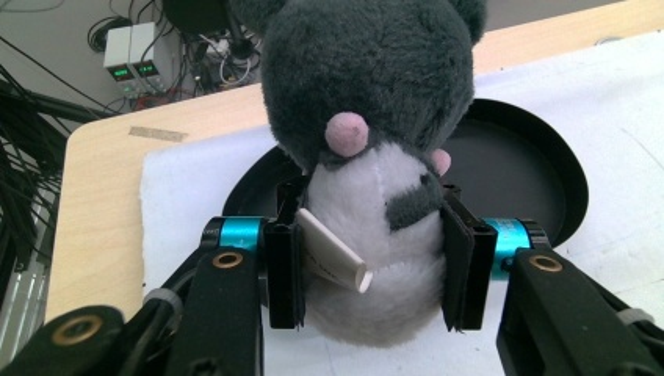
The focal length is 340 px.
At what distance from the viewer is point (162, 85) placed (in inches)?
48.44

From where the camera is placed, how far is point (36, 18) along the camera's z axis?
156.5cm

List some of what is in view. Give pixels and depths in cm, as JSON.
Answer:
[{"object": "plush mouse", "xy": [368, 157], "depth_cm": 7.7}]

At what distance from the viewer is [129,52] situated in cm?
115.7

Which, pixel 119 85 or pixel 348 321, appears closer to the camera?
pixel 348 321

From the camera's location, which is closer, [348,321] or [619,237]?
[348,321]

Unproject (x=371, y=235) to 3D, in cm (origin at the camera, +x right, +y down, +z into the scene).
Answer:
(0.9, 1.1, 7.6)

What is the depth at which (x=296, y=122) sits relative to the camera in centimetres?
8.3

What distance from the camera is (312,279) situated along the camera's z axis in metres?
0.083

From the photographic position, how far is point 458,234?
0.078 meters

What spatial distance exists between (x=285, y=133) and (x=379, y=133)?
0.024 m

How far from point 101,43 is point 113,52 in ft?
1.371

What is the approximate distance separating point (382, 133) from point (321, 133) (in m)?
0.014

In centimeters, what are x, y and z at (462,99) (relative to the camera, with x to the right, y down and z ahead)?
(3.2, -2.2, 8.3)

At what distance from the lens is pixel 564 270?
66 millimetres

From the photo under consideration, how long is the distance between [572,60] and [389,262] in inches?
16.95

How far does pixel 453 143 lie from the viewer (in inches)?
12.75

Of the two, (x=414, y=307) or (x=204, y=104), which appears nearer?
(x=414, y=307)
